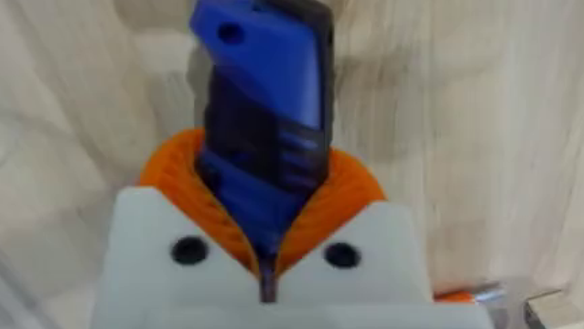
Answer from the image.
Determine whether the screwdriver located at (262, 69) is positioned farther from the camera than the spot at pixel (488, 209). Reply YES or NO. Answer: NO
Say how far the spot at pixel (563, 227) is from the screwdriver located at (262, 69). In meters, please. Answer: about 0.310 m
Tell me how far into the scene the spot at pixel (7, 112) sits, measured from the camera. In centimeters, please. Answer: about 23.5 cm
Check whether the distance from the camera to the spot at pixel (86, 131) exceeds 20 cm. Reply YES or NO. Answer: YES
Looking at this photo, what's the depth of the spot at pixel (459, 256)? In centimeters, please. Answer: about 37.5 cm
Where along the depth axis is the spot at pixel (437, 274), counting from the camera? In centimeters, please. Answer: about 38.4 cm
